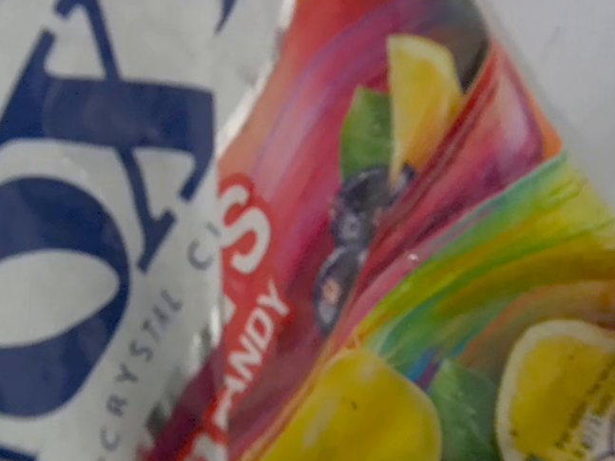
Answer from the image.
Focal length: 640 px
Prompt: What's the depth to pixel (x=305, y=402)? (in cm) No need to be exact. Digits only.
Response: 10

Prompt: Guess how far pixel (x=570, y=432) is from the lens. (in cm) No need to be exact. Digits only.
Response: 12

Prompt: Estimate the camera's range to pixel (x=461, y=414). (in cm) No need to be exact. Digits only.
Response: 12

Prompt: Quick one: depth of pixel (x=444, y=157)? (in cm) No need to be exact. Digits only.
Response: 10

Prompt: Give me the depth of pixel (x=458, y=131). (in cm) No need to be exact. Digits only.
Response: 10

